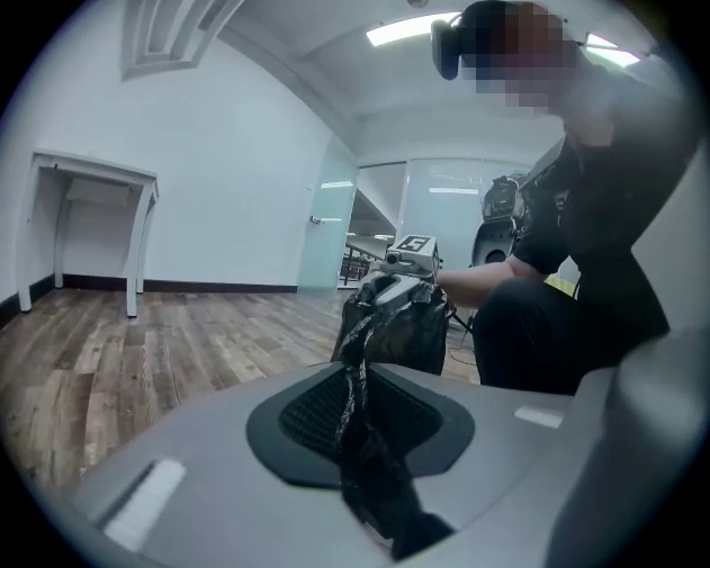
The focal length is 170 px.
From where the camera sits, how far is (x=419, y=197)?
219.5 centimetres

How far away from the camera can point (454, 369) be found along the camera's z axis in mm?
907

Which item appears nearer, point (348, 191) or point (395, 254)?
point (395, 254)

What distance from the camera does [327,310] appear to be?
1687mm

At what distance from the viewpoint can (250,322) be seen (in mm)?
992

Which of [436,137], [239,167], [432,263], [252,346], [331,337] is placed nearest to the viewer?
[432,263]

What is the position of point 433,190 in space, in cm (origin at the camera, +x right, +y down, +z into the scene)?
(111.8, -132.0, 210.0)

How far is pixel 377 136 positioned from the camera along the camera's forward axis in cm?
241.1

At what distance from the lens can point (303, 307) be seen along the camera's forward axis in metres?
1.61

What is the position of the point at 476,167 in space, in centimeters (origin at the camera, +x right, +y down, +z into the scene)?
(171.0, -163.6, 179.6)

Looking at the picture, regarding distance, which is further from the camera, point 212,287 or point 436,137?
point 436,137

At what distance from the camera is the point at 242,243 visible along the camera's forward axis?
1500 mm

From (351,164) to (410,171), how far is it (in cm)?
101.7

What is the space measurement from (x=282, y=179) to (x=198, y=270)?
1.32 metres

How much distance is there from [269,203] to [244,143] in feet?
2.23

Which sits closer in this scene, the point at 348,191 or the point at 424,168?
the point at 424,168

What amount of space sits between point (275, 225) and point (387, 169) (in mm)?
2250

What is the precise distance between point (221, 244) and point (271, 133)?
133.5 centimetres

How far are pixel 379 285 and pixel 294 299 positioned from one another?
1.72 metres

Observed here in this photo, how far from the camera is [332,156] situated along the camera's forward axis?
218.6cm

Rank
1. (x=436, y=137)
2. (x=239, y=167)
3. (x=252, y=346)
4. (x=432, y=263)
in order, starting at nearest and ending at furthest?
(x=432, y=263) → (x=252, y=346) → (x=239, y=167) → (x=436, y=137)

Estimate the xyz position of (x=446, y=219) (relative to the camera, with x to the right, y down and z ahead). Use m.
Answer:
(1.221, -0.856, 2.037)

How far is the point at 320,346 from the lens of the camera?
90.4 cm
